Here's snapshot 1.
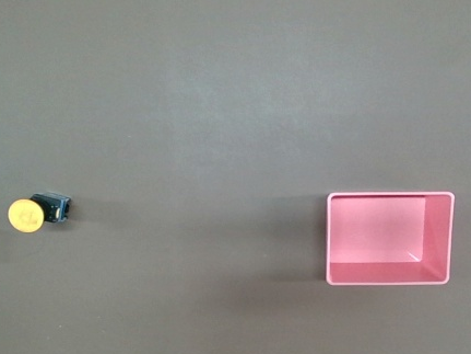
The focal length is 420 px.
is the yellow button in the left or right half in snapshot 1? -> left
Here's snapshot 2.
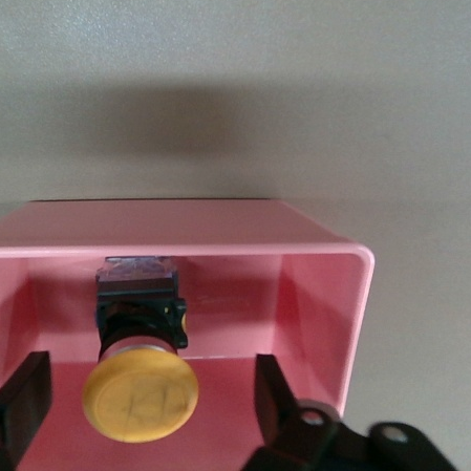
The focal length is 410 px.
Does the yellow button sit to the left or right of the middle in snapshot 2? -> left
